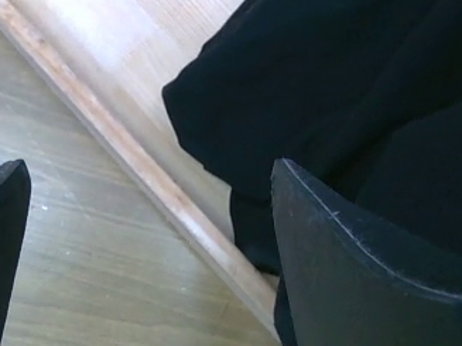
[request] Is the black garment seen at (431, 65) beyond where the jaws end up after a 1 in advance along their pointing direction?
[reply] yes
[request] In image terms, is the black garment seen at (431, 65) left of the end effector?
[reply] no
